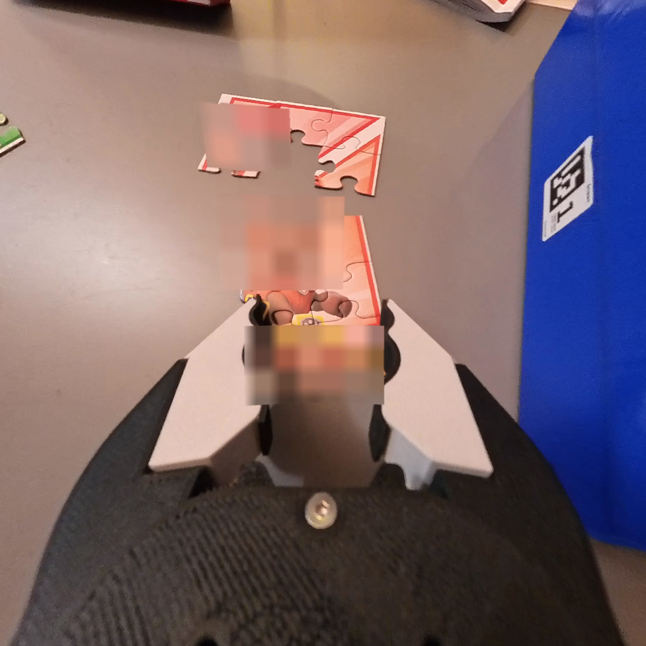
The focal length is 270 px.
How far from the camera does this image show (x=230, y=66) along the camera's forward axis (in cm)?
20.2

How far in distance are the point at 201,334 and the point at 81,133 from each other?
17.0 centimetres

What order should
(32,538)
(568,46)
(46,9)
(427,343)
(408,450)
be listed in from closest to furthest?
(408,450), (427,343), (32,538), (568,46), (46,9)

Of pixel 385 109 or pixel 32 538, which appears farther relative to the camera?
pixel 385 109

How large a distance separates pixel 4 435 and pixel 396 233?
0.773 ft

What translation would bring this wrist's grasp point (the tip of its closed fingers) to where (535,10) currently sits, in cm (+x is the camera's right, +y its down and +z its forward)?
(17.3, -24.0, 6.8)

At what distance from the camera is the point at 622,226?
0.327 ft

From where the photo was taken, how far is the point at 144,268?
0.524ft

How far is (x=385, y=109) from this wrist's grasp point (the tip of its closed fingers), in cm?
15.0

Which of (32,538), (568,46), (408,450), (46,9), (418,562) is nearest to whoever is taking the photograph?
(418,562)

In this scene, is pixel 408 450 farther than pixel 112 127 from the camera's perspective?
No

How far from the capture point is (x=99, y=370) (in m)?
0.144

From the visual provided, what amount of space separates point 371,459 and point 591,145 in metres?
0.181

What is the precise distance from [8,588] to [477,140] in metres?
0.351

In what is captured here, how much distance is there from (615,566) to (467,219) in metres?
0.187

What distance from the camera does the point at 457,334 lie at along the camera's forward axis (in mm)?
151

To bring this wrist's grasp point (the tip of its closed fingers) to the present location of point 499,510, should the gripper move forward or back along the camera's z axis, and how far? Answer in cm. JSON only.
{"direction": "back", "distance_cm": 9.9}

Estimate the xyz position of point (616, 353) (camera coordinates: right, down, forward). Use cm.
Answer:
(9.9, 1.0, 9.2)

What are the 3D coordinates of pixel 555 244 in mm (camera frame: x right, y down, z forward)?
(117, -39, 137)

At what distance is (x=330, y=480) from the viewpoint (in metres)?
0.132

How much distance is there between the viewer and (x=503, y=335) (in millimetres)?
151

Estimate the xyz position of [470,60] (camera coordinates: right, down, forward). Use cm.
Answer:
(11.2, -19.9, 20.5)

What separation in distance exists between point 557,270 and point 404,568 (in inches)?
5.84

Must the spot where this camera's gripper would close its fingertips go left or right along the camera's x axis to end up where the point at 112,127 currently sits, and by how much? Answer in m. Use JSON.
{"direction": "left", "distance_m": 0.144}

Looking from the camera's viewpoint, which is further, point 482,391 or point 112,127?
point 112,127

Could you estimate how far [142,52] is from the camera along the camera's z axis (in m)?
0.204

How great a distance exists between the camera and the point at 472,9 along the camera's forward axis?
0.216 meters
